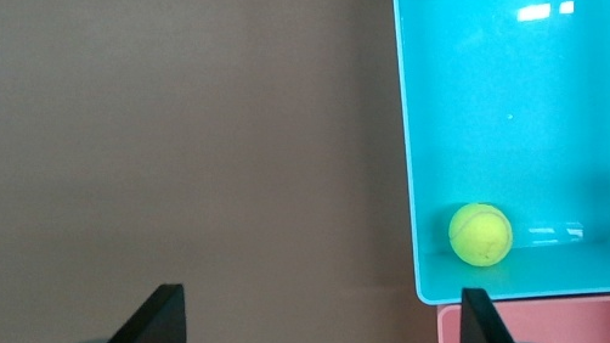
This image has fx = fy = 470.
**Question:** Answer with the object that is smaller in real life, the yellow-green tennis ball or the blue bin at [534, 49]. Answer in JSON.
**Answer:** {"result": "yellow-green tennis ball"}

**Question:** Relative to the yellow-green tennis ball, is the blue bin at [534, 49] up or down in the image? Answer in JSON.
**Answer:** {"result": "up"}

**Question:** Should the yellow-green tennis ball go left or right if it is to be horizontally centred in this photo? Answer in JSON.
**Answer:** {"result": "left"}

